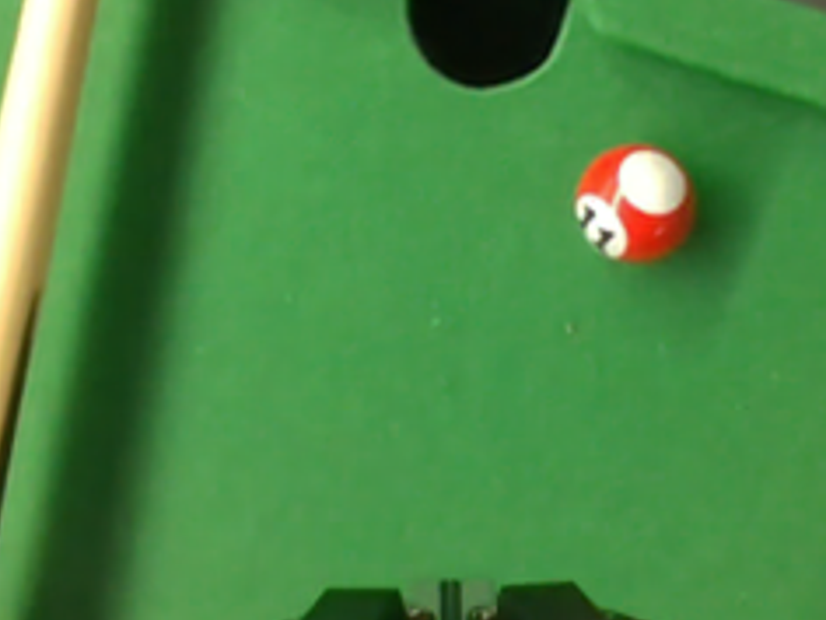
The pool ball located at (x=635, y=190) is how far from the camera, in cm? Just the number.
32.2

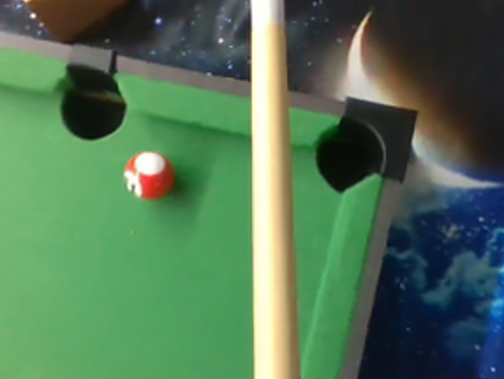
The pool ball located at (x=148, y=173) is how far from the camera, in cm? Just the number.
39.9

